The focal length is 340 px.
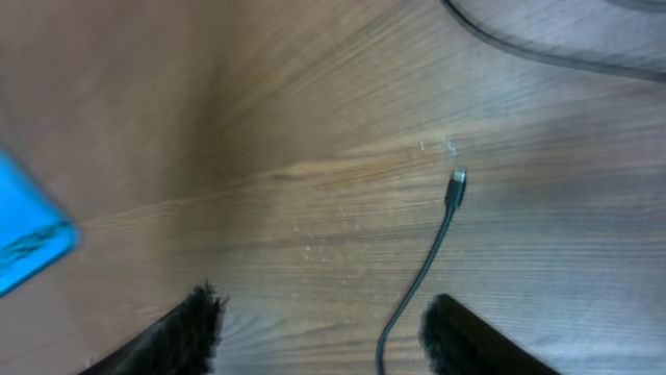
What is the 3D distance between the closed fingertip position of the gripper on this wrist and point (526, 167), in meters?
0.19

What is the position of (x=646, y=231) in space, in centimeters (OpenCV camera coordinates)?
(18.5, 2.7, 19.5)

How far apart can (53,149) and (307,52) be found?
24.53 inches

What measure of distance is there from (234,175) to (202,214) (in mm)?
85

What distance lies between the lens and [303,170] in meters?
0.32

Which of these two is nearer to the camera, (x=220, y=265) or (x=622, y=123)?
(x=622, y=123)

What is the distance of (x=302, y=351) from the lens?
374 mm

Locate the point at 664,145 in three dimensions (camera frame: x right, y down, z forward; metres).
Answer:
(0.183, -0.022, 0.184)

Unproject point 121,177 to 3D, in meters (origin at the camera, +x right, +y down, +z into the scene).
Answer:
(-0.323, -0.013, 0.519)

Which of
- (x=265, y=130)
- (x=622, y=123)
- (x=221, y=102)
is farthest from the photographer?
(x=221, y=102)

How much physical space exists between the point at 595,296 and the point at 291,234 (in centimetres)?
24.9

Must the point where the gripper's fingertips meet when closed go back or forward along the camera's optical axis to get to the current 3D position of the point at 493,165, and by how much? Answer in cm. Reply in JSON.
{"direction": "forward", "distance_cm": 13.7}

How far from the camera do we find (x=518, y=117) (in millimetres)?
218

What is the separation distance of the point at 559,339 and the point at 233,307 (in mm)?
345

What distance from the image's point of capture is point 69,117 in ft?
1.90

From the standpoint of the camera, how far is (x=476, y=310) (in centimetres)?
25.9

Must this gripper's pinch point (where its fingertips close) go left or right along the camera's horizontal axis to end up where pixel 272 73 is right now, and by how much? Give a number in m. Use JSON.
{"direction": "left", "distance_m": 0.055}

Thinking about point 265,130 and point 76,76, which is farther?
point 76,76

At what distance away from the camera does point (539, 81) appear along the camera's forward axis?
0.21 meters

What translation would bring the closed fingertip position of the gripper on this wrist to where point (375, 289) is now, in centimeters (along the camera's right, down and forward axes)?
(4.1, 5.8, 21.1)

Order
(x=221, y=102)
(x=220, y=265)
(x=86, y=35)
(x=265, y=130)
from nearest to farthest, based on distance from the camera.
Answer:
1. (x=265, y=130)
2. (x=221, y=102)
3. (x=220, y=265)
4. (x=86, y=35)

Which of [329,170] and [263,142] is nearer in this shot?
[329,170]

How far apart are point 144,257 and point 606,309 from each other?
0.57 meters

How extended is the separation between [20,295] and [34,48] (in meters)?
0.47

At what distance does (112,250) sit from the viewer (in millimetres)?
588

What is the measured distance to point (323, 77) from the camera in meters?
0.29

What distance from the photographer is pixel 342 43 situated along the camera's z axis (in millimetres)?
275
